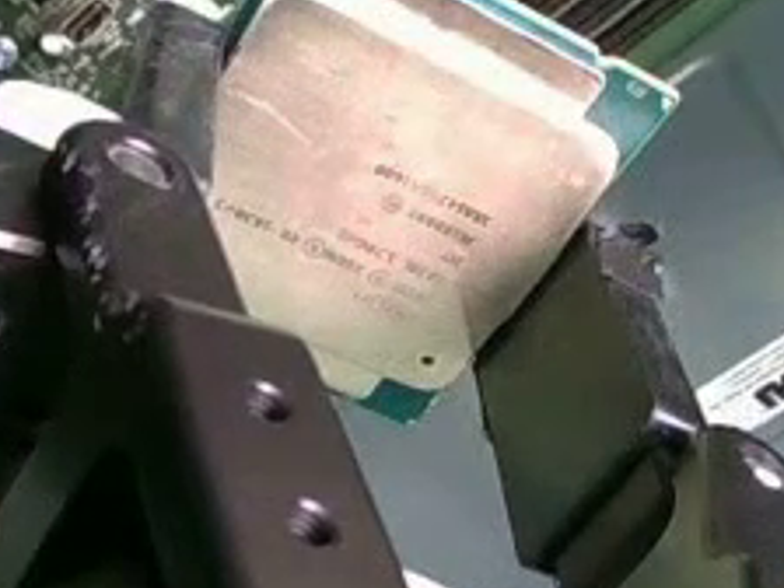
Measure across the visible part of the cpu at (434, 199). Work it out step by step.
Real span ≈ 4.3 cm
Edge pixels: (217, 75), (551, 266)
Apparent span = sqrt((551 - 217)^2 + (266 - 75)^2) = 385 px
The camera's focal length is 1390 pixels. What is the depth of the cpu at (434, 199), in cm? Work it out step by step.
Distance = focal length * real span / apparent span = 1390 * 4.3 / 385 = 15.5 cm
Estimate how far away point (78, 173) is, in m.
0.108
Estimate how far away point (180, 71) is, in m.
0.135
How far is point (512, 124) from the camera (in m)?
0.143
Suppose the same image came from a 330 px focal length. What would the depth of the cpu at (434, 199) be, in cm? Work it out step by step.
Distance = focal length * real span / apparent span = 330 * 4.3 / 385 = 3.7 cm
